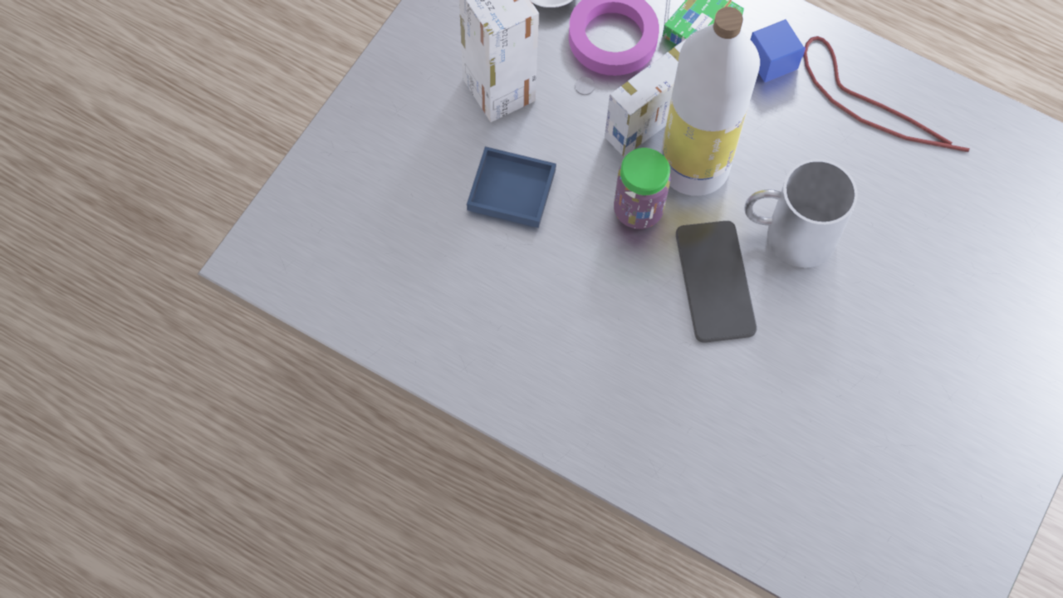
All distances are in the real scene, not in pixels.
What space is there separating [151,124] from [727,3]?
111.7 centimetres

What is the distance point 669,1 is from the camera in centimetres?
193.9

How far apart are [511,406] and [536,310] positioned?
0.124m

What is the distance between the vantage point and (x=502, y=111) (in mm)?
1856

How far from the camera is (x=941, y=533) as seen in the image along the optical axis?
5.444ft

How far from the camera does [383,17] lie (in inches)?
104.84

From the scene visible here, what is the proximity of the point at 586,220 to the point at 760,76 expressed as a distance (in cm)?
30.5

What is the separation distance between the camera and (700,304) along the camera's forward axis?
5.772 ft

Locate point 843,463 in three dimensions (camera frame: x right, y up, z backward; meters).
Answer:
(0.353, -0.186, -1.691)

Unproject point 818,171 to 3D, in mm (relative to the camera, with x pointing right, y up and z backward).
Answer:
(334, 149, -1740)

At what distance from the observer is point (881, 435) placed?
1705 mm

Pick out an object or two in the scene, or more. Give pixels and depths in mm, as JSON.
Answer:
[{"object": "bottle", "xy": [709, 104], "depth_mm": 1636}, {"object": "box", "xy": [499, 53], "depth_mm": 1735}]

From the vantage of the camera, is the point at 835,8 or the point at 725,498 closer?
the point at 725,498

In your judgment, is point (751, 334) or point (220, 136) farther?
point (220, 136)

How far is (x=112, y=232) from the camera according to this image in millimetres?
2480

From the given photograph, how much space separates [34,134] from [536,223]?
3.794 ft

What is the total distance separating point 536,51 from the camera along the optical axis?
1.776m

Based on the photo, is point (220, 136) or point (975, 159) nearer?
point (975, 159)
